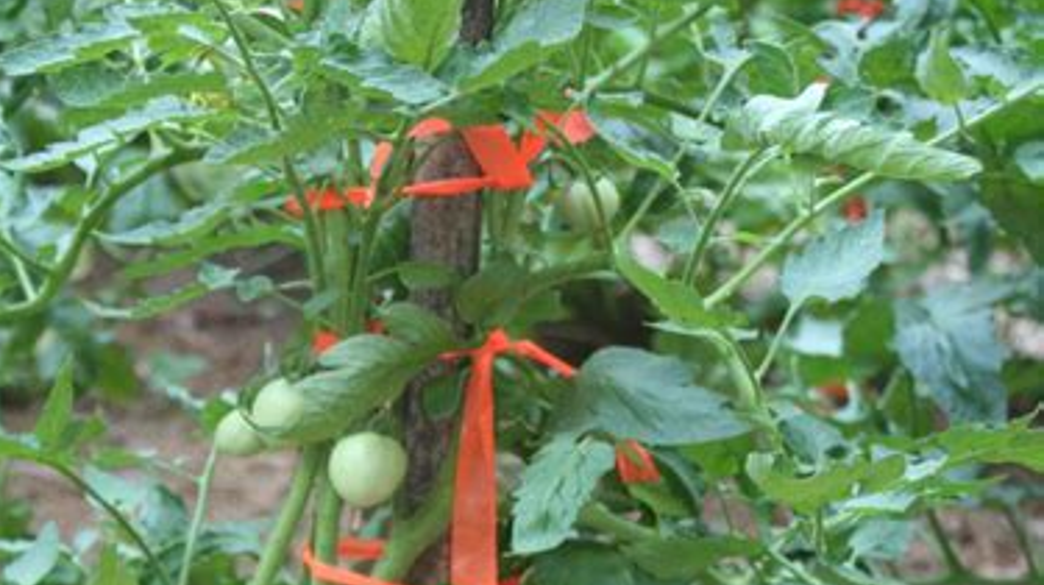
In the real world, how long is the serrated green leaf at (x=850, y=140), in m? Round it.
=> Looks like 0.1 m.
I'm wondering how far the knotted orange ribbon at (x=483, y=466) is from the serrated green leaf at (x=850, y=140). [m] Round it.
=> Somewhere around 0.3 m.
